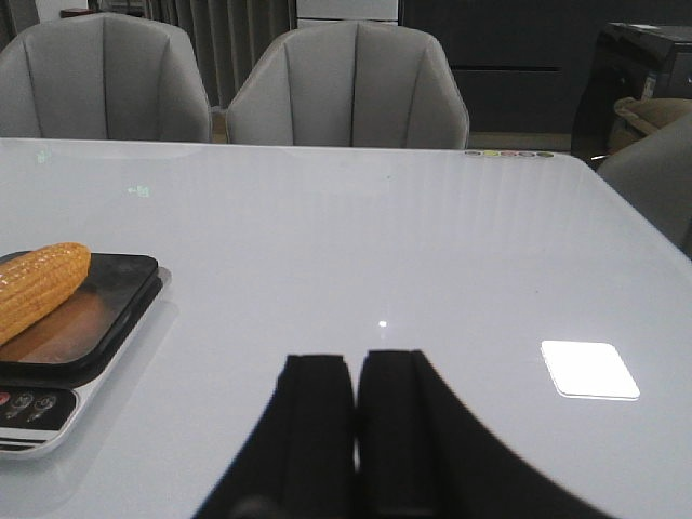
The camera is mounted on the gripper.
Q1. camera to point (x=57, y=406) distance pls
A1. 32.0 centimeters

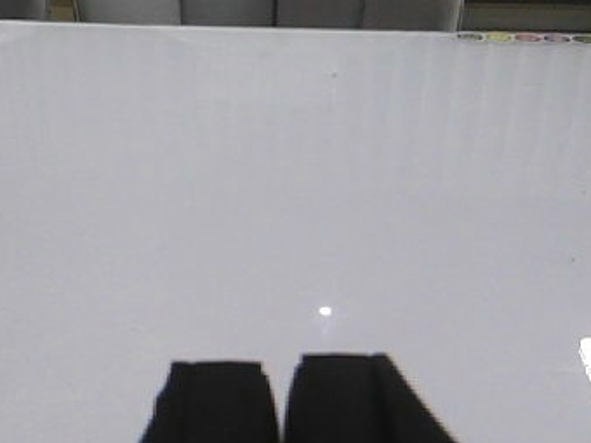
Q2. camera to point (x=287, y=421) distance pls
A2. 10.3 centimeters

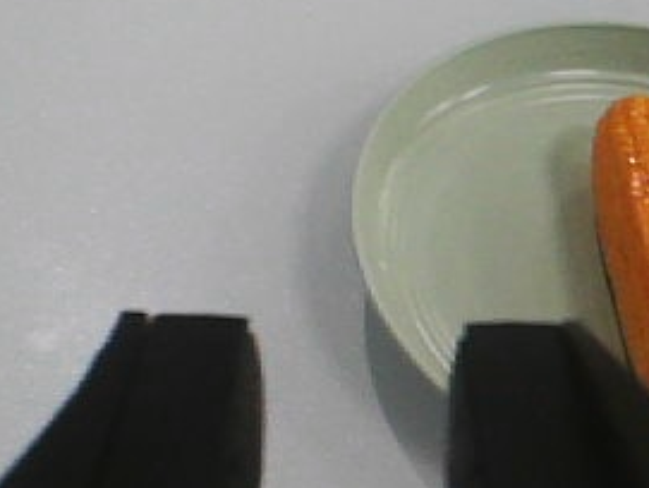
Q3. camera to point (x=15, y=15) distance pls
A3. 47.4 centimeters

